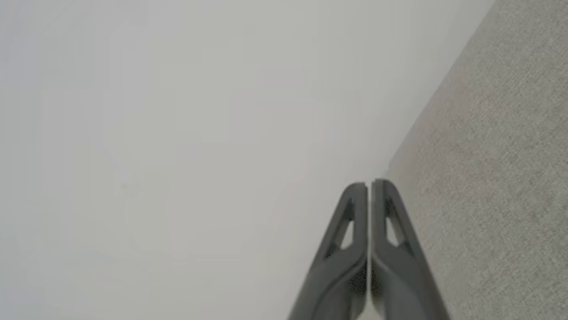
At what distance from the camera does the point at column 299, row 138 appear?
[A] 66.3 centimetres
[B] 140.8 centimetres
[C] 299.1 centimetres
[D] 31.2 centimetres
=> [A]
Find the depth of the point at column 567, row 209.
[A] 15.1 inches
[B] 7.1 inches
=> [B]
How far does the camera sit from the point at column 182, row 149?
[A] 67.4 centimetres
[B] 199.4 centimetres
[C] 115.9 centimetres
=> [A]
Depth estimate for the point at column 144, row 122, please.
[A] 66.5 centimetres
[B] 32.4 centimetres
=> [A]
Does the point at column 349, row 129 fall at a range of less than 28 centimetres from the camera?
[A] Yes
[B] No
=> [B]
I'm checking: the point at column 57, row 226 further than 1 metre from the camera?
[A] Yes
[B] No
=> [B]
